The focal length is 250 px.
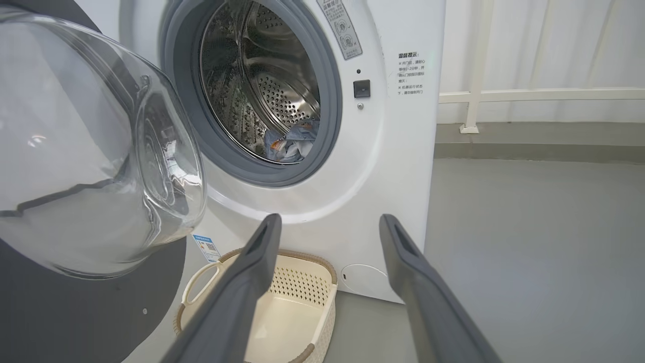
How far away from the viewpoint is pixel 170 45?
1.229 ft

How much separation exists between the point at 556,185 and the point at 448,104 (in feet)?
1.478

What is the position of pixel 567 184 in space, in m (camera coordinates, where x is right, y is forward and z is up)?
(0.806, 0.791, -0.016)

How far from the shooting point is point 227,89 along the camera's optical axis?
0.618 m

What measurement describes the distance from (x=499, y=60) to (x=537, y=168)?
421 millimetres

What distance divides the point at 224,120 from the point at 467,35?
2.719 feet

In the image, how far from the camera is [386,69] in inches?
11.13

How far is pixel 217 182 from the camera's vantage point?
0.505 metres

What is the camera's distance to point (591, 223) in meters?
0.628

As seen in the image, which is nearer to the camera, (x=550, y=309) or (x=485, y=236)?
(x=550, y=309)

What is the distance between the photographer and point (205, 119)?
0.472 meters

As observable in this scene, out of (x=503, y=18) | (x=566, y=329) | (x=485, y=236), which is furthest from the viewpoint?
(x=503, y=18)

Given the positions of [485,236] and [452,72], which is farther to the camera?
[452,72]

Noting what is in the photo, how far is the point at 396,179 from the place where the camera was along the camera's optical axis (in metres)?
0.351

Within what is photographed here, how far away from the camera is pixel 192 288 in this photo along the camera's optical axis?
47.3 centimetres

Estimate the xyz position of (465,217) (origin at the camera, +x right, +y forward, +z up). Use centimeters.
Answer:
(41.1, 71.6, -11.0)

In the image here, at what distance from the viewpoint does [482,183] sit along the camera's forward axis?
854 millimetres

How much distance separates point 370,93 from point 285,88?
42.1cm

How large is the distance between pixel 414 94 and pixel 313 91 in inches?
16.24

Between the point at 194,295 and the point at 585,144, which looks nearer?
the point at 194,295

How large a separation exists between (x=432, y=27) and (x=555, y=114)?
1.083 m

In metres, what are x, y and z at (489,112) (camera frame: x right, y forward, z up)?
(0.685, 1.012, 0.281)

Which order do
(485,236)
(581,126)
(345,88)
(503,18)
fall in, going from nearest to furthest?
(345,88)
(485,236)
(503,18)
(581,126)
